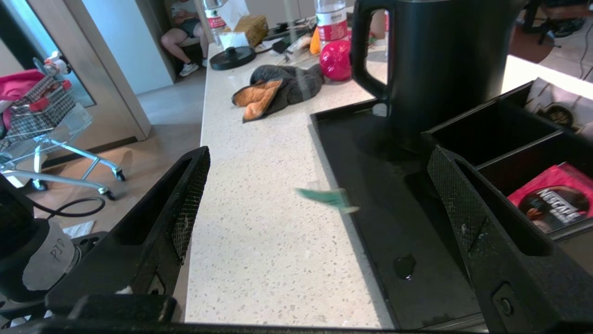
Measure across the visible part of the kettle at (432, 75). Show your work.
True span ≈ 19.0 cm
Endpoints: (352, 75), (503, 75)
Span in pixels = 503 - 352 = 151 px
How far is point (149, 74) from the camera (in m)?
3.648
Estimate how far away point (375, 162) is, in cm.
39.2
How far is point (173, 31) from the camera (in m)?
3.789
